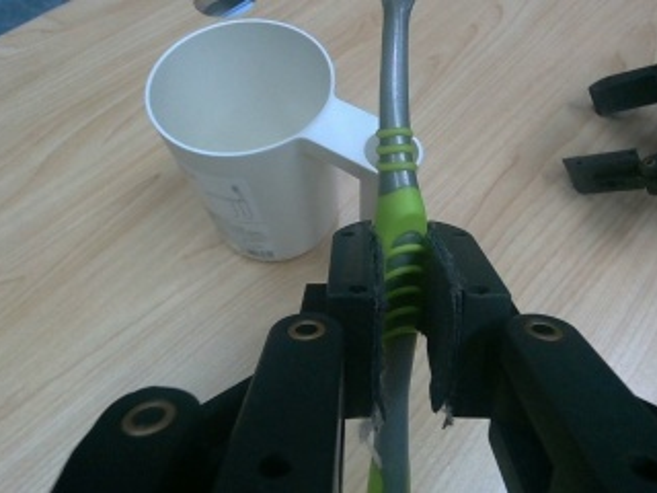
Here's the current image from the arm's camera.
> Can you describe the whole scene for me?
On a light wood-grain surface stands an empty-looking white cup with a handle. In front of it, two black gripper jaws hold a grey toothbrush with bright green ridged grips. At the right edge, parts of another black device that looks like a second gripper reach into view.
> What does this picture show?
A black gripper is holding a green and grey toothbrush upright in front of a white cup with a handle on a wooden surface.
> Is the green-and-grey toothbrush located at column 401, row 220 nearer than 7 centimeters to the camera or not? Yes or no?
No.
